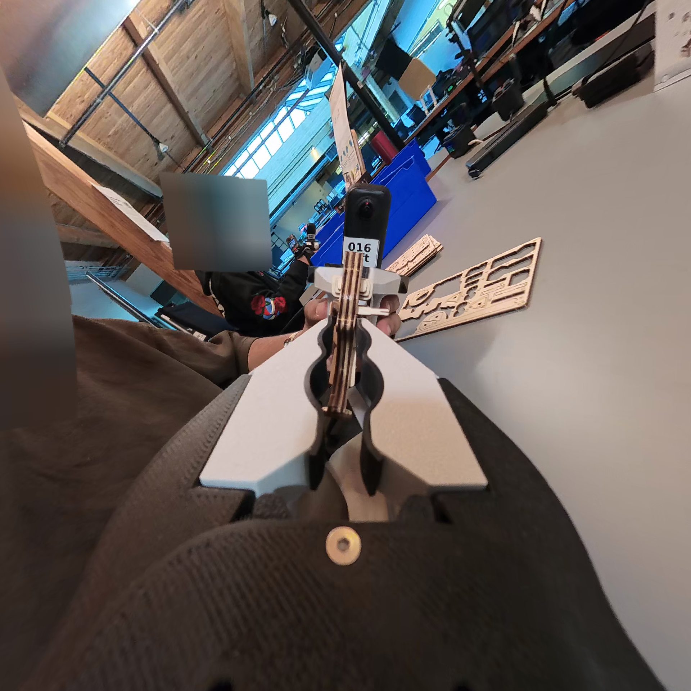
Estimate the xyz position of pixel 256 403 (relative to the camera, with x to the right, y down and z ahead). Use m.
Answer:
(-0.026, 0.017, 0.083)

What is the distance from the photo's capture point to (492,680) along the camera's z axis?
37mm

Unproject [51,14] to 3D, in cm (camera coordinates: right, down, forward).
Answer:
(-160.8, -181.0, 158.4)

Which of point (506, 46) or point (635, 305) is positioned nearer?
point (635, 305)

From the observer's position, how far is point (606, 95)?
0.353 metres

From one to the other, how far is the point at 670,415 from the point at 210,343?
1.524ft

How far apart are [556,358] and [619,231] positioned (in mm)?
114

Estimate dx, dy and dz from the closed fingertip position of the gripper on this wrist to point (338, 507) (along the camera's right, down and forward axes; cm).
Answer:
(-0.6, 15.3, 9.5)

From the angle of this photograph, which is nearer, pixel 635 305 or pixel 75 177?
pixel 635 305

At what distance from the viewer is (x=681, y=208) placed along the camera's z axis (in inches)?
7.10

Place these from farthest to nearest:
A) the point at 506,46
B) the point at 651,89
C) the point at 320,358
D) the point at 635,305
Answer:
1. the point at 506,46
2. the point at 651,89
3. the point at 635,305
4. the point at 320,358

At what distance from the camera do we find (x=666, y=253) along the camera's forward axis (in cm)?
16.8

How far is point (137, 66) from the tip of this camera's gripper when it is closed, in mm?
4933

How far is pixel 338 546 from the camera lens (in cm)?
5.2

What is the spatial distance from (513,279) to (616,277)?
7.9 cm

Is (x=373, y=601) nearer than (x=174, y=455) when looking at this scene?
Yes

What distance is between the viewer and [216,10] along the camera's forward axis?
3.463 m

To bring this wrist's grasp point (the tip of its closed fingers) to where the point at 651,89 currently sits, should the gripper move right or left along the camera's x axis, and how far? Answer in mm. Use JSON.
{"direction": "right", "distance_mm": 314}

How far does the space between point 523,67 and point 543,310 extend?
8.120ft

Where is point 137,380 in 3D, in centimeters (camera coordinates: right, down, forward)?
(-22.3, 3.8, 31.2)

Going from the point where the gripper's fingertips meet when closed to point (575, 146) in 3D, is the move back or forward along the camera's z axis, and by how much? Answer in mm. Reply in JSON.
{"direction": "forward", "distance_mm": 183}

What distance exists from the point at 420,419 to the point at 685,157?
0.297m

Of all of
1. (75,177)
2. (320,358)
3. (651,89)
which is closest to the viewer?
(320,358)

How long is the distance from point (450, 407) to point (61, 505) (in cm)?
25.6

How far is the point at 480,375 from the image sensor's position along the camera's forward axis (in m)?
0.212

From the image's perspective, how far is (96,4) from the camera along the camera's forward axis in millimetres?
1621

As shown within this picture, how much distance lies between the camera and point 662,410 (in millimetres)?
124
